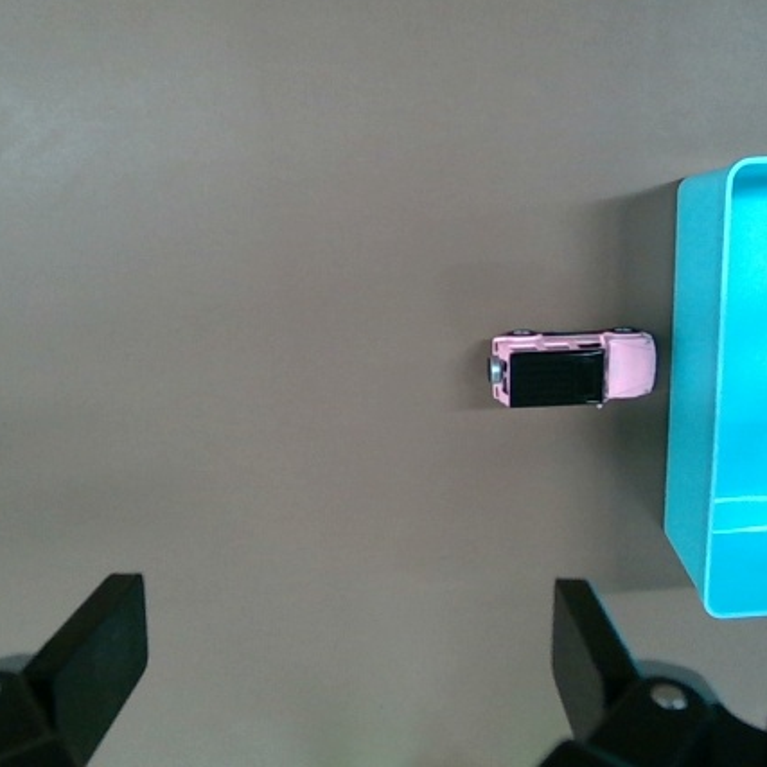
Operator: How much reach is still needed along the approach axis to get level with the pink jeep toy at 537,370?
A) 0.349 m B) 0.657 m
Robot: A
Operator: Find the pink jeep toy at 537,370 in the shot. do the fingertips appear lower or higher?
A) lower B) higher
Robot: A
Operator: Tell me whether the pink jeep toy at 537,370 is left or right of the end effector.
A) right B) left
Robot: A
